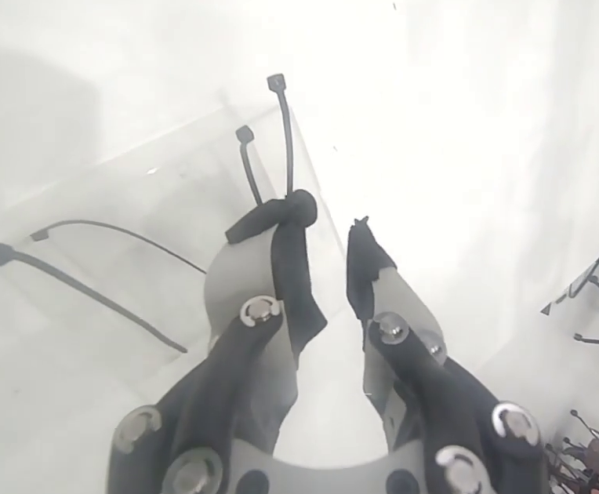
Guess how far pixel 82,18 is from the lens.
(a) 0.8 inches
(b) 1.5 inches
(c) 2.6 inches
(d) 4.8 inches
d
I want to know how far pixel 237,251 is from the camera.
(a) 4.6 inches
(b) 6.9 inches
a
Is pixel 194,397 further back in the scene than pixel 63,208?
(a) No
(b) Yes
a
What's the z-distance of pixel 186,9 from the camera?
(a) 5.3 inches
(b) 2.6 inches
a
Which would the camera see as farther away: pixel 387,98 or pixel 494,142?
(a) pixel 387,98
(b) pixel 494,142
b
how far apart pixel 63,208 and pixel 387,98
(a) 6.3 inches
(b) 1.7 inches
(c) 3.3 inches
a
